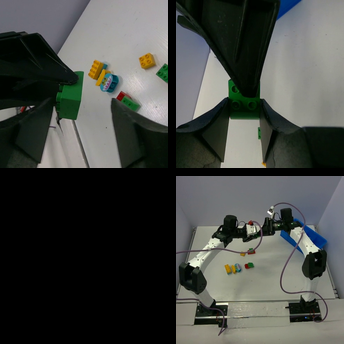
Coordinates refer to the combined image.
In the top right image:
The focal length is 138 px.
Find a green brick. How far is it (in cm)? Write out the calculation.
Pixel: (243, 112)
Edge pixels: (229, 99), (259, 99)
Size in pixels = 259 - 229 = 30 px
Real size ≈ 3.0 cm
Distance from the camera = focal length · real size / size in pixels = 138 · 3.0 / 30 = 13.8 cm
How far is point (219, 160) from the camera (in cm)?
9.9
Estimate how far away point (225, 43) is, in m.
0.108
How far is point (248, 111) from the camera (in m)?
0.139
